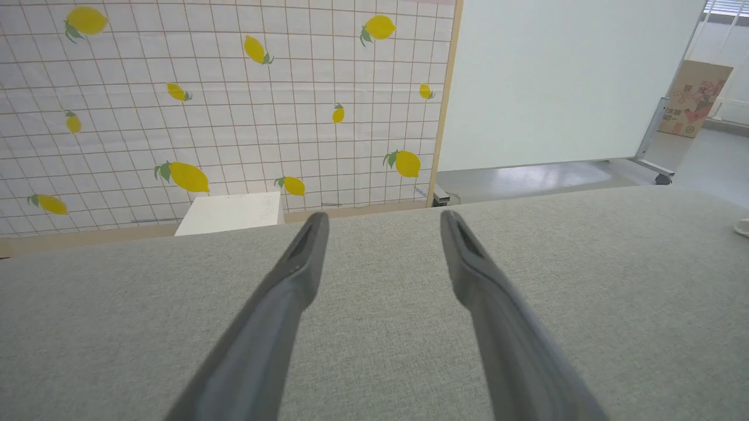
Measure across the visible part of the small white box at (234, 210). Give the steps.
Real size ~ 23.2 cm
Edges: (185, 216), (281, 206)
Apparent size = sqrt((281 - 185)**2 + (216 - 206)**2) = 97 px
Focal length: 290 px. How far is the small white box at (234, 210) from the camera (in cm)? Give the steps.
Depth = focal length * real size / apparent size = 290 * 23.2 / 97 = 69.4 cm
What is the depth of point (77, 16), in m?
0.53
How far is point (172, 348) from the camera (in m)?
0.19
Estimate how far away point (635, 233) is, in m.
0.33
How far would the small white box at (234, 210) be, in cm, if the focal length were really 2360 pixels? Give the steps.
Depth = focal length * real size / apparent size = 2360 * 23.2 / 97 = 564.5 cm
